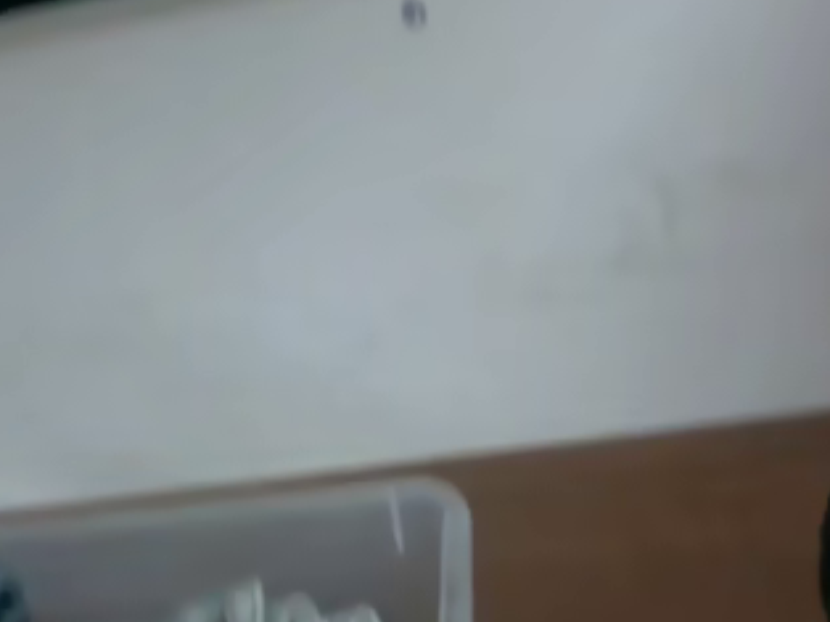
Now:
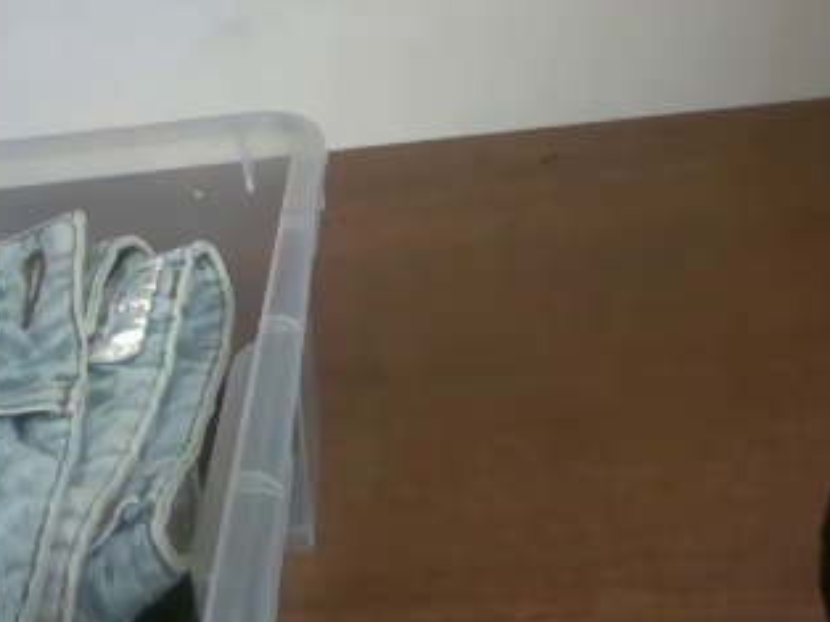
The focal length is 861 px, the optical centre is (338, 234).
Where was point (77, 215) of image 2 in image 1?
[255, 583]
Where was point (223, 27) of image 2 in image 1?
[353, 343]
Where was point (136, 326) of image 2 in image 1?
out of view
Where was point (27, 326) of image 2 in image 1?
out of view
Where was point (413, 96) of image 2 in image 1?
[531, 401]
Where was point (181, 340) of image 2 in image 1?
out of view
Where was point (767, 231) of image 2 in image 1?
out of view
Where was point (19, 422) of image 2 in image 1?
out of view
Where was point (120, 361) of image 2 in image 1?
out of view
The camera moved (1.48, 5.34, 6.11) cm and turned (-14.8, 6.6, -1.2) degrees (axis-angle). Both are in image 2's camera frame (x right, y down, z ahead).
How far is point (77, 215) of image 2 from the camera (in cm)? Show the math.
Same point in image 1: (255, 583)
Lens distortion: small
With the camera's turn undone = (255, 583) rotated by (14.8, -6.6, 1.2) degrees = (157, 345)
Disparity in y = 345 - 215 = 130 px
Pixels from centre = 345 - 234 = 111 px
Depth = (focal length · move down - pixels from centre · move ahead) / disparity = (861 · 5.34 - 111 · 6.11) / 130 = (4597.74 - 678.21) / 130 = 3919.53 / 130 = 30.2 cm
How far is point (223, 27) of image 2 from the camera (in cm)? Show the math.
Same point in image 1: (353, 343)
Lens distortion: small
With the camera's turn undone = (353, 343) rotated by (14.8, -6.6, 1.2) degrees = (253, 118)
Disparity in y = 118 - 27 = 91 px
Pixels from centre = 118 - 234 = -116 px
Depth = (focal length · move down - pixels from centre · move ahead) / disparity = (861 · 5.34 - (-116) · 6.11) / 91 = (4597.74 - (-708.76)) / 91 = 5306.5 / 91 = 58.3 cm
